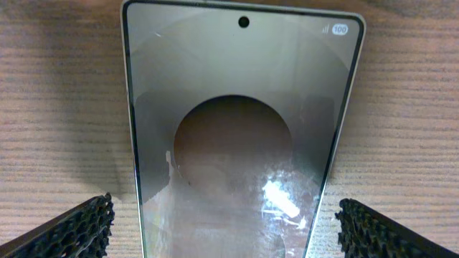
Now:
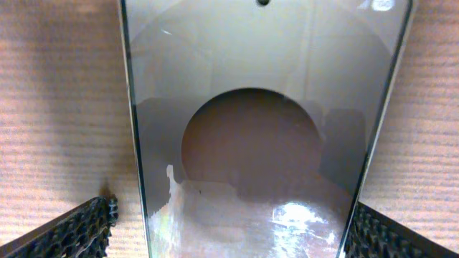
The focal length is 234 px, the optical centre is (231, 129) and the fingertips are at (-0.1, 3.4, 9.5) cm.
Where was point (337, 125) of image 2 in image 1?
[307, 119]
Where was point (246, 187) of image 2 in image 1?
[230, 179]
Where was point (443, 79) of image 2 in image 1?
[394, 82]
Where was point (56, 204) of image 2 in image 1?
[57, 196]
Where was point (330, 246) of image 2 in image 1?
[302, 231]
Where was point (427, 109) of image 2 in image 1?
[381, 107]
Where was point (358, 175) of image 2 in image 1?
[327, 164]
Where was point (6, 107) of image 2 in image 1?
[10, 107]
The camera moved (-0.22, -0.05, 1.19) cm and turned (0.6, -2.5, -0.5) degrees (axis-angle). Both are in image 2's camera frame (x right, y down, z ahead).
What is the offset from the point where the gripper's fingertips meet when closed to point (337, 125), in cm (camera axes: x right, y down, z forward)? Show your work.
Same point in image 1: (307, 119)
Lens distortion: small
Without the rotation = (307, 119) rotated by (-0.6, 2.5, 0.5) degrees = (319, 122)
Shift in x = 319 - 337 = -18 px
Pixels from centre = 319 - 231 = 88 px
Depth = (focal length * move right - pixels from centre * move ahead) / shift = (234 * (-0.22) - 88 * 1.19) / (-18) = (-51.48 - 104.72) / (-18) = -156.2 / (-18) = 8.7 cm
Right of the camera = (x - centre x) * depth / focal length = (337 - 231) * 8.7 / 234 = 3.9 cm
Down from the camera = (y - centre y) * depth / focal length = (125 - 129) * 8.7 / 234 = -0.1 cm
Offset = (right, down, depth) - fingertips = (3.9, -0.1, 8.7) - (-0.1, 3.4, 9.5) = (4.0, -3.5, -0.8) cm
Between the fingers? no
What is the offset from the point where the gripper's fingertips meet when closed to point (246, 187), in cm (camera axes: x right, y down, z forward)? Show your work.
Same point in image 1: (230, 179)
Lens distortion: small
Without the rotation = (230, 179) rotated by (-0.6, 2.5, 0.5) degrees = (240, 182)
Shift in x = 240 - 246 = -6 px, too small to triangulate
Estimated depth: about 9.0 cm
Right of the camera = (x - centre x) * depth / focal length = (246 - 231) * 9.0 / 234 = 0.6 cm
Down from the camera = (y - centre y) * depth / focal length = (187 - 129) * 9.0 / 234 = 2.2 cm
Offset = (right, down, depth) - fingertips = (0.6, 2.2, 9.0) - (-0.1, 3.4, 9.5) = (0.7, -1.2, -0.5) cm
Between the fingers? maybe
